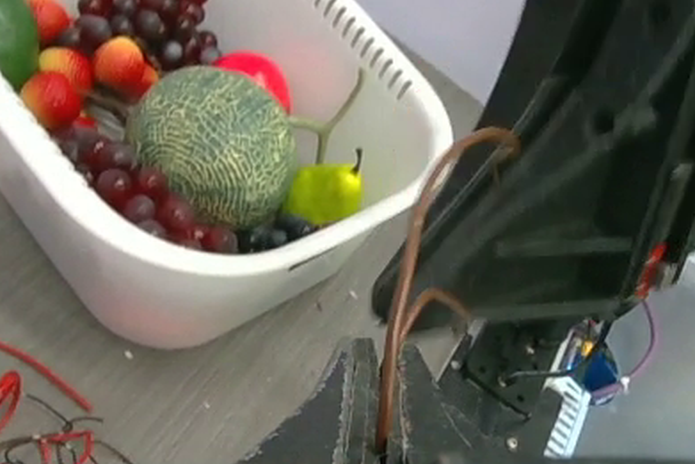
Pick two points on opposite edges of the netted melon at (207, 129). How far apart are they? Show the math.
True size: about 11.2 cm
Edge pixels: (155, 83), (283, 196)
Size in pixels = sqrt((283 - 155)^2 + (196 - 83)^2) = 171 px
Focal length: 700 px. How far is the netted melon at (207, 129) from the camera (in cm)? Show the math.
Distance = focal length * true size / size in pixels = 700 * 11.2 / 171 = 45.8 cm
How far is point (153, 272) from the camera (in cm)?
35.6
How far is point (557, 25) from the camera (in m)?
0.203
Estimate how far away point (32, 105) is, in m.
0.465
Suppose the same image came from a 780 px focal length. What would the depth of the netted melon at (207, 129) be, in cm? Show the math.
Distance = focal length * true size / size in pixels = 780 * 11.2 / 171 = 51.1 cm
